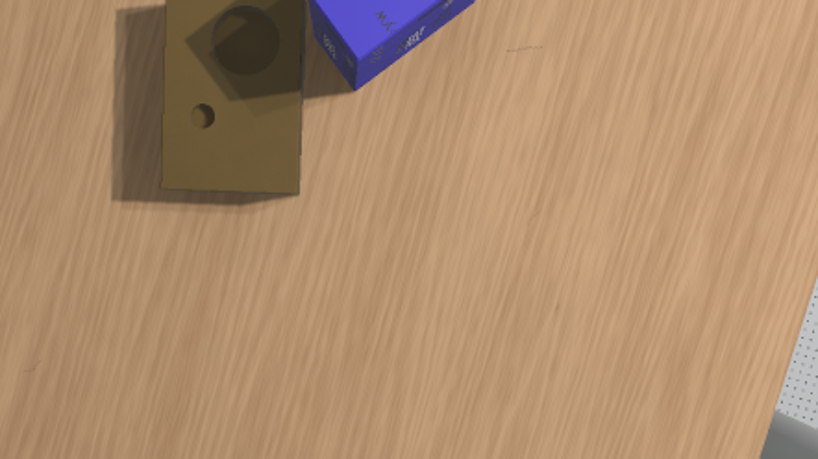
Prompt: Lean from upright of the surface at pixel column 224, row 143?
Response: 90°

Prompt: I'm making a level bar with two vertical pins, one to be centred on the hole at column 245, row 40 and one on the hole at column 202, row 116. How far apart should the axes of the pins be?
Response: 37 mm

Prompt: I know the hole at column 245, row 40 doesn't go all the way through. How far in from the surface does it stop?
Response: 12 mm

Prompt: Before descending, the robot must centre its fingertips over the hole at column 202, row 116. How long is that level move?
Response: 94 mm

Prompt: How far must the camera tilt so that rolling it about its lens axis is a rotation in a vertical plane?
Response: 86°

